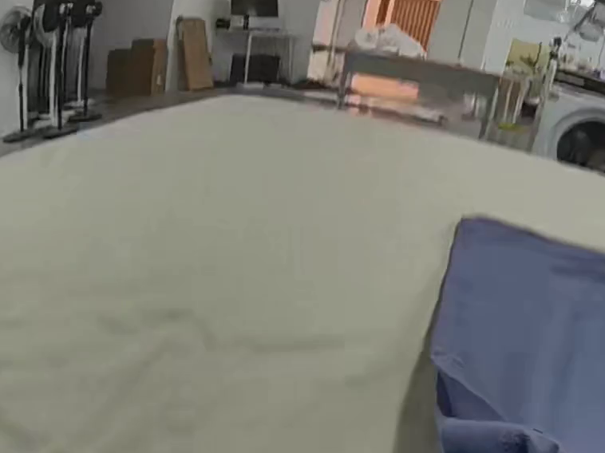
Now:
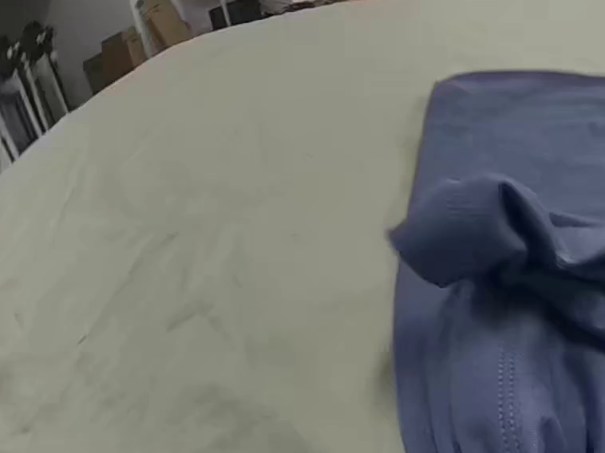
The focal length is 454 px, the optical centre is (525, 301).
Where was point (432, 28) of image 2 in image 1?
[454, 169]
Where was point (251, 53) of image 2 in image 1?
[319, 138]
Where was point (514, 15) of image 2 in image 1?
[510, 175]
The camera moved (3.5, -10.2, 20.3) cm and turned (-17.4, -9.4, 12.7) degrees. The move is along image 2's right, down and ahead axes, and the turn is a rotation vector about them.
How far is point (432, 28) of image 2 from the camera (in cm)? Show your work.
Same point in image 1: (454, 169)
Lens distortion: too large to triangulate
Depth: about 47.6 cm
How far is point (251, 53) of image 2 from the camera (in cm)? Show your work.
Same point in image 1: (319, 138)
Lens distortion: too large to triangulate
Depth: about 49.4 cm
